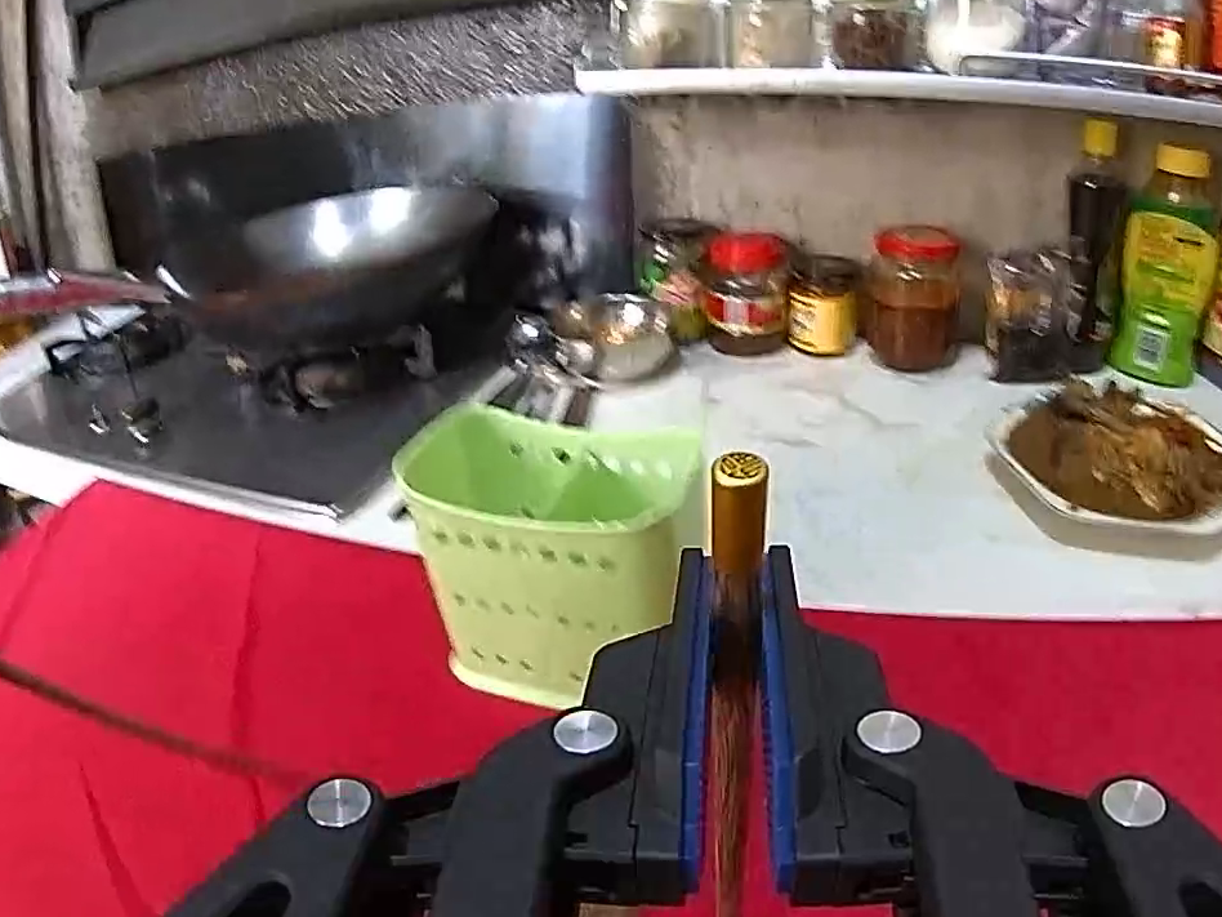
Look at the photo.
Prompt: Would the small steel bowl at (624,333) make it through a 12 cm-wide passage? Yes or no?
Response: yes

Prompt: closest to cam between the wok and the small steel bowl at (624,333)?
Response: wok

